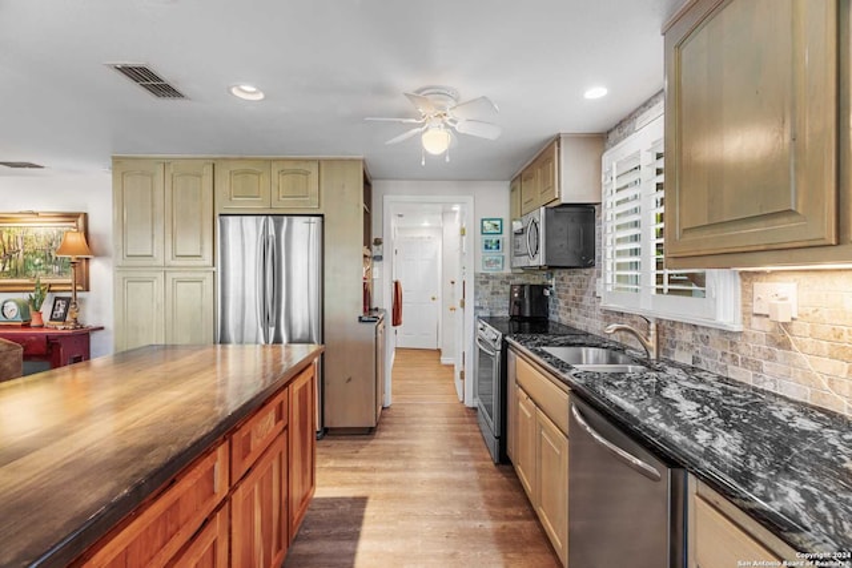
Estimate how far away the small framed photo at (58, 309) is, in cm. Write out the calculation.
Opposite edges: (62, 295), (56, 323)
Actual size ≈ 28.1 cm
Size in pixels = sqrt((62 - 56)^2 + (323 - 295)^2) = 29 px
Focal length ≈ 390 px
Depth = focal length * actual size / size in pixels = 390 * 28.1 / 29 = 377.9 cm
